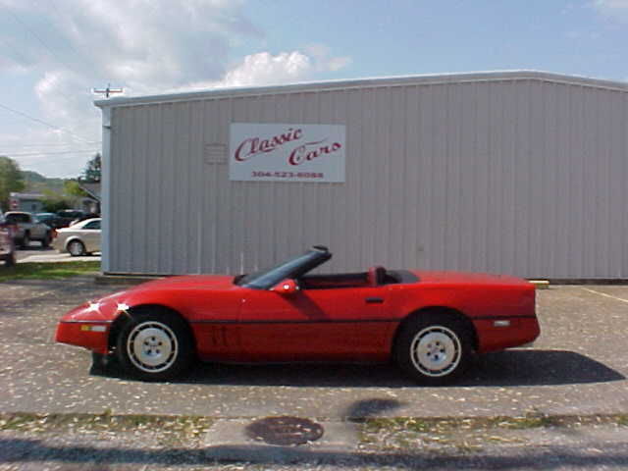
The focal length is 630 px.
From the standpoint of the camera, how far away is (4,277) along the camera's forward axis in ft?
44.0

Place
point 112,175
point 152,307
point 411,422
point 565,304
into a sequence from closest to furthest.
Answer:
point 411,422, point 152,307, point 565,304, point 112,175

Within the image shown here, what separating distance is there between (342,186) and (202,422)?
307 inches

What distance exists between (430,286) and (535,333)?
1.02m

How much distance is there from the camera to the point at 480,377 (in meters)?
5.74

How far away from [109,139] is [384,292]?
8.26 m

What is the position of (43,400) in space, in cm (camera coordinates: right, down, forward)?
(-214, 131, 497)

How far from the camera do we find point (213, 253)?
468 inches

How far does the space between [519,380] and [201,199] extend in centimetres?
765

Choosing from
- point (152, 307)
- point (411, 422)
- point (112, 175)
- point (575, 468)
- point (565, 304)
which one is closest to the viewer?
point (575, 468)

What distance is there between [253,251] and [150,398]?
6915 mm

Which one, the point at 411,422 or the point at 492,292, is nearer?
the point at 411,422

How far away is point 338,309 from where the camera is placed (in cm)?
534

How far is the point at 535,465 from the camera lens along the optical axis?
3.87m

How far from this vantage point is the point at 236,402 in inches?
195

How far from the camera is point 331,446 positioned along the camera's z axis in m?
4.11

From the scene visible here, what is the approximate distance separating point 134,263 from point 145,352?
689 centimetres

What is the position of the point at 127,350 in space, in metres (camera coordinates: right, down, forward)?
(-1.60, 0.99, 5.38)

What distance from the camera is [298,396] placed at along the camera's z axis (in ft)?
16.9

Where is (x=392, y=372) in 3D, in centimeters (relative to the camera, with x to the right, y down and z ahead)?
(74, 129, 589)

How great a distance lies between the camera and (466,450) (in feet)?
13.4

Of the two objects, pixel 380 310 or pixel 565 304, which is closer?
pixel 380 310

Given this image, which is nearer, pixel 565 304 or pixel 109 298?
pixel 109 298
